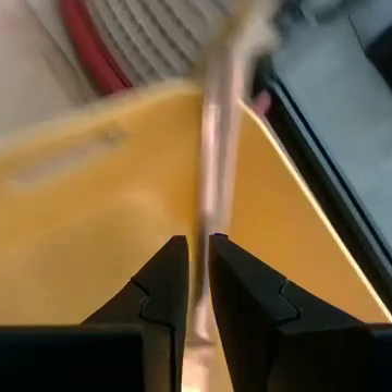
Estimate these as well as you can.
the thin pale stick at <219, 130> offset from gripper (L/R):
Right by 7mm.
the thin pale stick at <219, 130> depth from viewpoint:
132mm.
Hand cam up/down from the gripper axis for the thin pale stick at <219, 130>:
Up.
